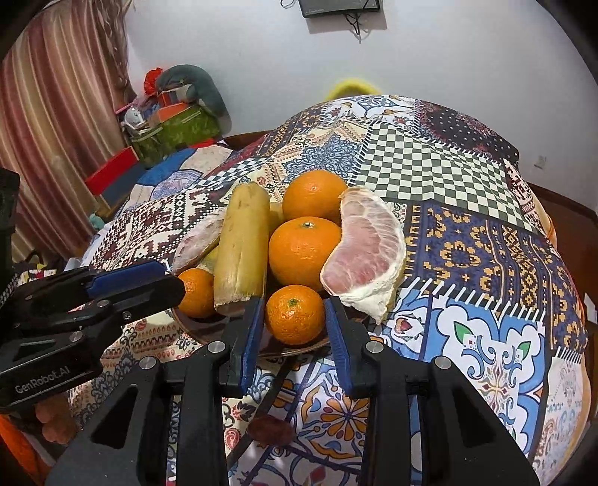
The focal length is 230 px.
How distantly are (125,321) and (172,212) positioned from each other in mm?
244

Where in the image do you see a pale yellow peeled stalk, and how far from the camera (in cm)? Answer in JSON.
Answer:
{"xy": [243, 239], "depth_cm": 15.7}

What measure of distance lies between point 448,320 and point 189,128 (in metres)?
1.637

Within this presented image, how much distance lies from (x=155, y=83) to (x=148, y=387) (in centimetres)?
196.9

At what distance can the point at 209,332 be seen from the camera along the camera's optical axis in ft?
0.478

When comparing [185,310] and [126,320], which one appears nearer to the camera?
[126,320]

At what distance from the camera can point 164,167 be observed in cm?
85.1

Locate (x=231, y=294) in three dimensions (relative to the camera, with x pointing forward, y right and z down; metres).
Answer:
(0.138, -0.037, 0.029)

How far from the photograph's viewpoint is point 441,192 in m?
0.227

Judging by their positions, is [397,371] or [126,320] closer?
[397,371]

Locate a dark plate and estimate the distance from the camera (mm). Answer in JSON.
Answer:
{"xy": [198, 329], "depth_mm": 148}

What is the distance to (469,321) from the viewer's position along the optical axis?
12.4 centimetres

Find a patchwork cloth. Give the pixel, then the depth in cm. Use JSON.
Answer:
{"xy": [486, 262], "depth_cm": 15.3}

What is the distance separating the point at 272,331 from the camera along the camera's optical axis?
12.0 cm

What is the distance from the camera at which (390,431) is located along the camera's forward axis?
0.041 m

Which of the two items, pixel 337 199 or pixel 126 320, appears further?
pixel 337 199

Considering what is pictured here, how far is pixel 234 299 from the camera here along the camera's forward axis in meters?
0.137

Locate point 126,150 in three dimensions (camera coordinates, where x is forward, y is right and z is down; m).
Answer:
(0.816, -0.785, -0.461)

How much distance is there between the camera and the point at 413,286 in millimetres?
152

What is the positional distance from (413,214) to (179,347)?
0.852 ft
